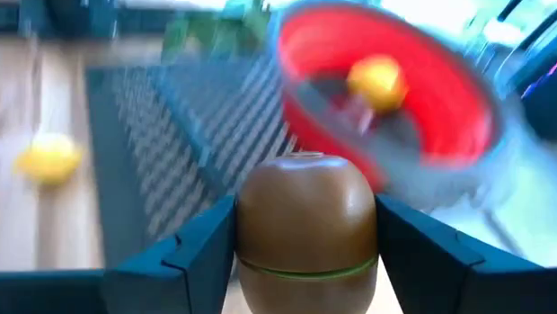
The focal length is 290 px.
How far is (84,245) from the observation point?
0.294 metres

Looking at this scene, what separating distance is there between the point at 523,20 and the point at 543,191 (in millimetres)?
2382

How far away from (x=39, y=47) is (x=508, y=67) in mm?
3313

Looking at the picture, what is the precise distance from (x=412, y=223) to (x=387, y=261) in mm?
19

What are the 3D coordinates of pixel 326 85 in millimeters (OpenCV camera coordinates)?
(49, -72, 295)

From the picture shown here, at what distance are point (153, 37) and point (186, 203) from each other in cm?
40.3

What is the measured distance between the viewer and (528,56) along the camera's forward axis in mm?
2725

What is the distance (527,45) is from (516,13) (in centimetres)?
71.8

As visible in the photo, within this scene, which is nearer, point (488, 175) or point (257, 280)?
point (257, 280)

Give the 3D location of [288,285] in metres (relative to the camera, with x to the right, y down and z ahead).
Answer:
(0.003, 0.037, 0.083)

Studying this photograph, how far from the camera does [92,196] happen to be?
322 millimetres

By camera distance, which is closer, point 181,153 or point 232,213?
point 232,213

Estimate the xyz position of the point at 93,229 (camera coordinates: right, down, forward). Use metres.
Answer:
(-0.192, 0.076, 0.304)

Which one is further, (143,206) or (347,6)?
(347,6)

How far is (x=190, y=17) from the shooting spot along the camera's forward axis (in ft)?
1.340

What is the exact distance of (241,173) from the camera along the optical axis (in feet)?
0.737

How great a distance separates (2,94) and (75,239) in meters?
0.227

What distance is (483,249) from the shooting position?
0.210ft

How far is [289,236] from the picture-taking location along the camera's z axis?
0.083 m

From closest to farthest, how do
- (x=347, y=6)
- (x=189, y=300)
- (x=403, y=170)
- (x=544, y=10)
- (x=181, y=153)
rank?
(x=189, y=300) < (x=403, y=170) < (x=181, y=153) < (x=347, y=6) < (x=544, y=10)

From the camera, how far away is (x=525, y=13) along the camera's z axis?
3224mm

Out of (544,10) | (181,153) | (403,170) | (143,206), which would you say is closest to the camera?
(403,170)

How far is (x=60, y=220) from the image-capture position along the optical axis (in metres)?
0.301
